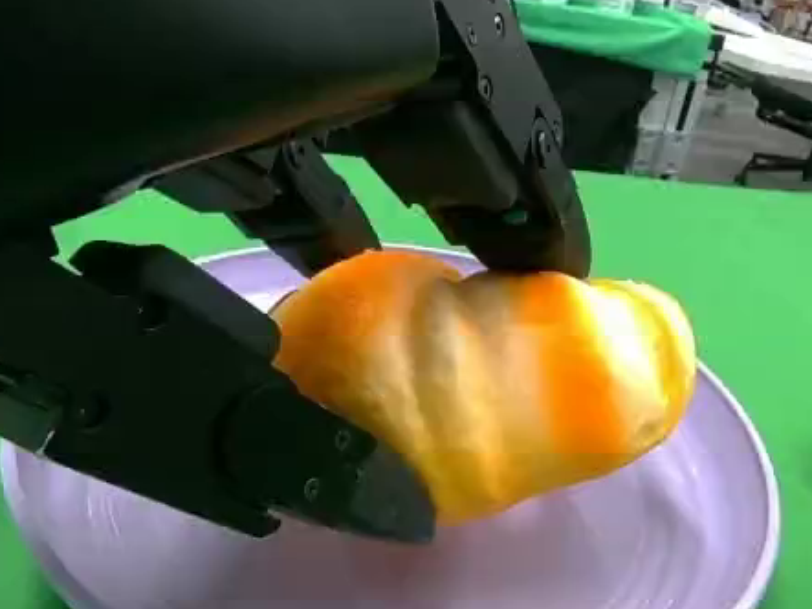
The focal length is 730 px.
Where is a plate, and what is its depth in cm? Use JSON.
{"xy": [580, 602], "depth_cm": 16.9}
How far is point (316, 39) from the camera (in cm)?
7.3
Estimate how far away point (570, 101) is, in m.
0.936
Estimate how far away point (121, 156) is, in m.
0.062
